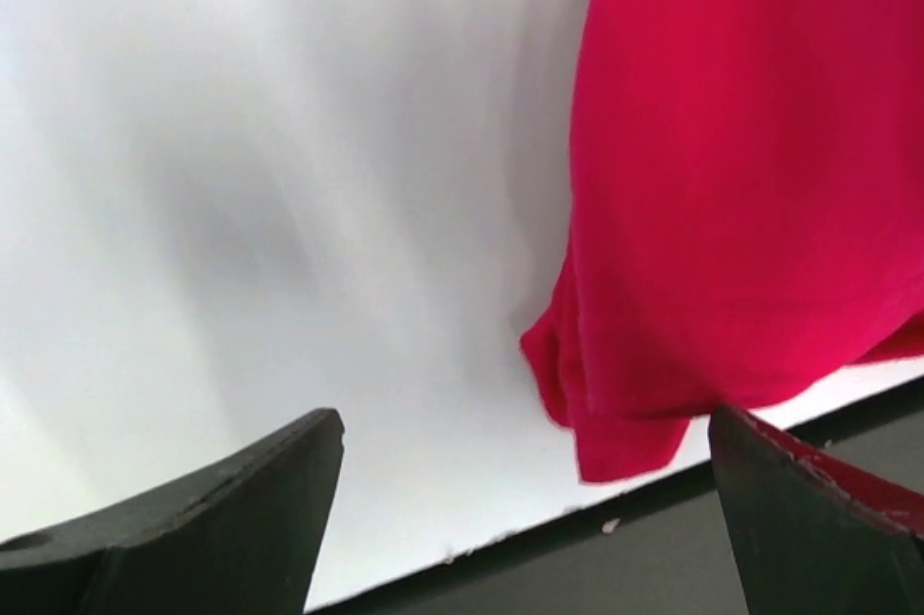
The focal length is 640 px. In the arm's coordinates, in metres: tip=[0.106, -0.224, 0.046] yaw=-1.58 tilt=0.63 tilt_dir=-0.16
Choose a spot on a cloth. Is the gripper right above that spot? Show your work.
Cloth: pixel (811, 136)
Going straight down, the gripper lands at: (510, 371)
Gap right in the picture ~ 0.069 m
Gap up in the picture ~ 0.064 m
Picture right, in the arm's axes = (cos(yaw), sin(yaw)) = (cos(-1.58), sin(-1.58)) = (-0.009, -1.000)
Picture up, in the arm's axes = (-sin(yaw), cos(yaw)) = (1.000, -0.009)
Move = gap right * picture right + gap up * picture up = 0.069 * (-0.009, -1.000) + 0.064 * (1.000, -0.009) = (0.063, -0.070) m
Target = tip + move = (0.106, -0.224) + (0.063, -0.070) = (0.169, -0.294) m
Distance to move = sqrt(0.063**2 + (-0.070)**2) = 0.094 m
Lined up (within 0.02 m)? 0.094 >= 0.02, so no
